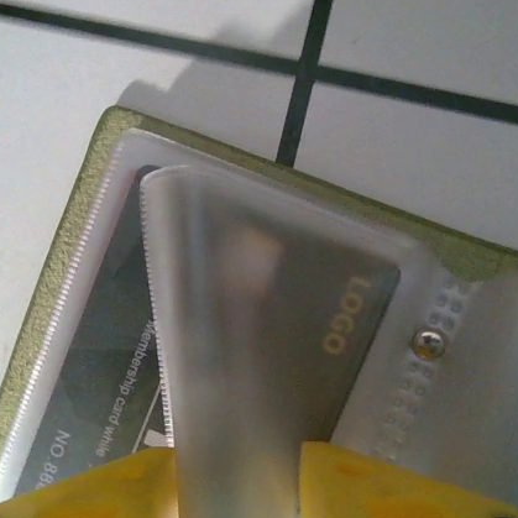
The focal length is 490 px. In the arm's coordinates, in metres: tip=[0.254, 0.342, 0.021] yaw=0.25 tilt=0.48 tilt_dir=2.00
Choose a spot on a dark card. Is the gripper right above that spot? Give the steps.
Dark card: at (345, 318)
Where the gripper would land: (237, 472)
Gap right in the picture: about 0.021 m
Gap up in the picture: about 0.030 m
Picture right, in the arm's axes = (cos(yaw), sin(yaw)) = (cos(0.25), sin(0.25)) = (0.969, 0.247)
Picture up, in the arm's axes = (-sin(yaw), cos(yaw)) = (-0.247, 0.969)
Move = gap right * picture right + gap up * picture up = 0.021 * (0.969, 0.247) + 0.030 * (-0.247, 0.969) = (0.013, 0.034) m
Goal = tip + move = (0.254, 0.342) + (0.013, 0.034) = (0.267, 0.376) m
Length of the move = sqrt(0.013^2 + 0.034^2) = 0.036 m
Lined up (within 0.02 m)? 0.036 >= 0.02, so no
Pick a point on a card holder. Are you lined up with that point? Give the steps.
Card holder: at (48, 299)
Where the gripper would land: (237, 472)
Gap right in the picture: about -0.041 m
Gap up in the picture: about 0.034 m
Picture right, in the arm's axes = (cos(yaw), sin(yaw)) = (cos(0.25), sin(0.25)) = (0.969, 0.247)
Picture up, in the arm's axes = (-sin(yaw), cos(yaw)) = (-0.247, 0.969)
Move = gap right * picture right + gap up * picture up = -0.041 * (0.969, 0.247) + 0.034 * (-0.247, 0.969) = (-0.048, 0.023) m
Goal = tip + move = (0.254, 0.342) + (-0.048, 0.023) = (0.206, 0.365) m
Length of the move = sqrt((-0.048)^2 + 0.023^2) = 0.053 m
Lined up (within 0.02 m)? 0.053 >= 0.02, so no
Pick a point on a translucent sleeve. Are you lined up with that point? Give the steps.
Translucent sleeve: at (228, 336)
Where the gripper would land: (237, 472)
Gap right in the picture: about -0.001 m
Gap up in the picture: about 0.026 m
Picture right, in the arm's axes = (cos(yaw), sin(yaw)) = (cos(0.25), sin(0.25)) = (0.969, 0.247)
Picture up, in the arm's axes = (-sin(yaw), cos(yaw)) = (-0.247, 0.969)
Move = gap right * picture right + gap up * picture up = -0.001 * (0.969, 0.247) + 0.026 * (-0.247, 0.969) = (-0.007, 0.025) m
Goal = tip + move = (0.254, 0.342) + (-0.007, 0.025) = (0.247, 0.367) m
Length of the move = sqrt((-0.007)^2 + 0.025^2) = 0.026 m
Lined up (within 0.02 m)? 0.026 >= 0.02, so no
